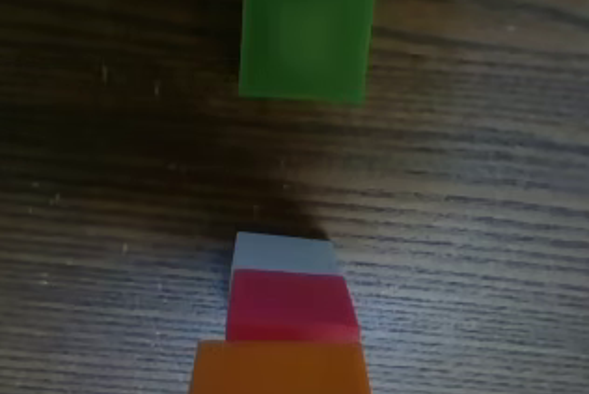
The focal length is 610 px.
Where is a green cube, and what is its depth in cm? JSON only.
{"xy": [310, 0], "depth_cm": 11.6}
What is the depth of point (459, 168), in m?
0.15
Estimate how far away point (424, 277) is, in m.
0.17
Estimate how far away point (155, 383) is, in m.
0.18
